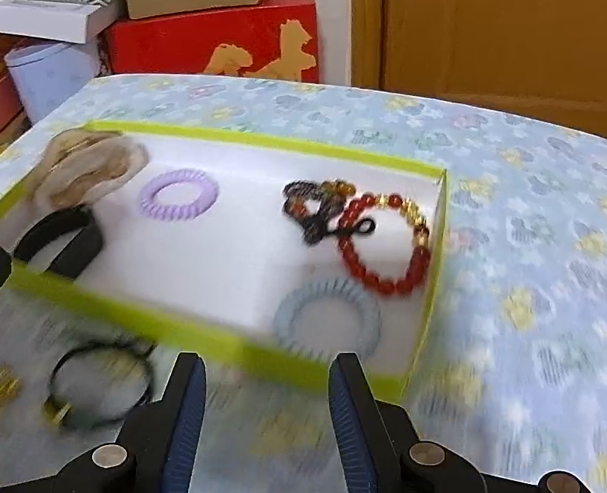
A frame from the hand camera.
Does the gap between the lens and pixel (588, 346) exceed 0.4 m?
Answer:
nope
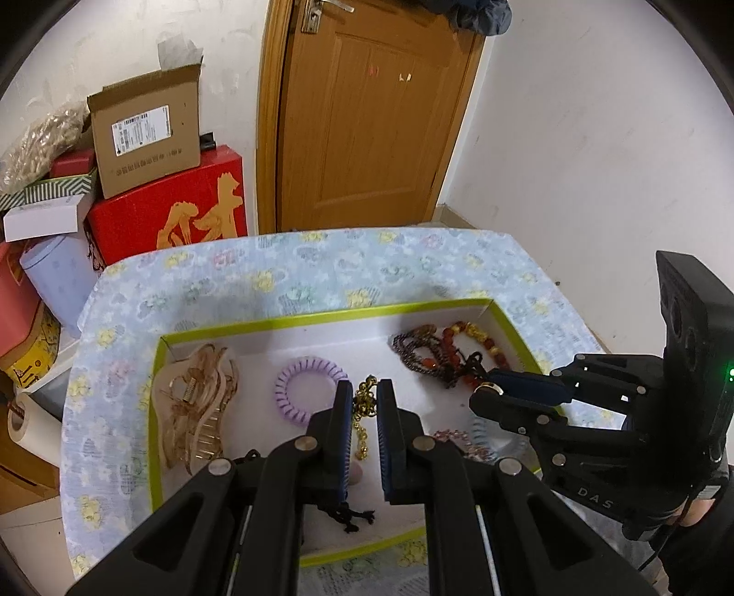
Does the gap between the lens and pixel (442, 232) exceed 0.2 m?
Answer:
yep
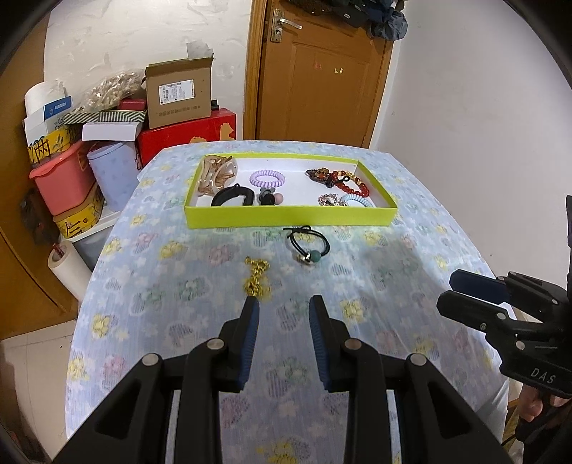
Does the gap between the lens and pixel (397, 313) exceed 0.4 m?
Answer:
nope
